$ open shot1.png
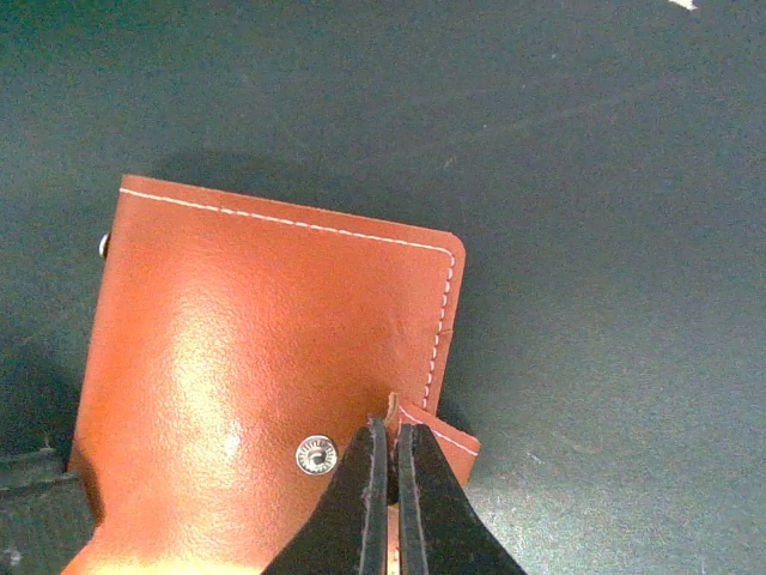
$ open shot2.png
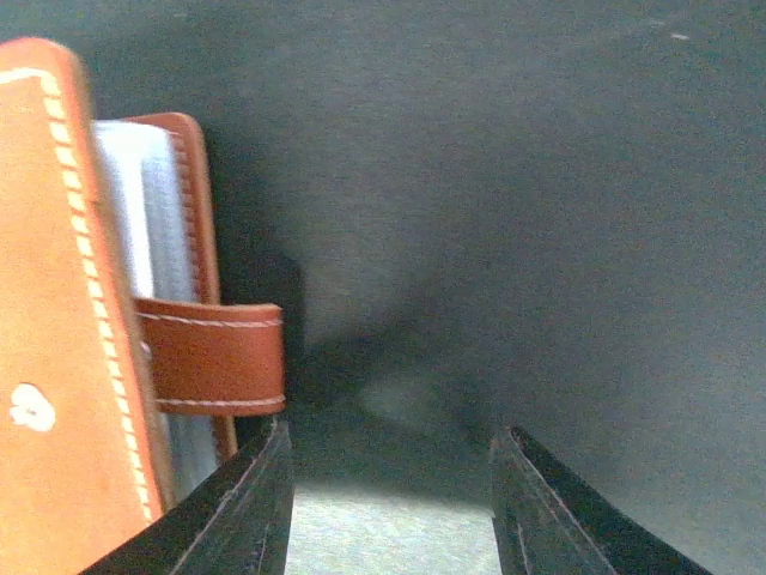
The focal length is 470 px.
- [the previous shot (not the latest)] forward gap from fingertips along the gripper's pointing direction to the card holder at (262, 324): 13 mm.
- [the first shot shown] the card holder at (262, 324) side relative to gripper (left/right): Left.
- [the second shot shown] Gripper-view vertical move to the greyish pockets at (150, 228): Up.
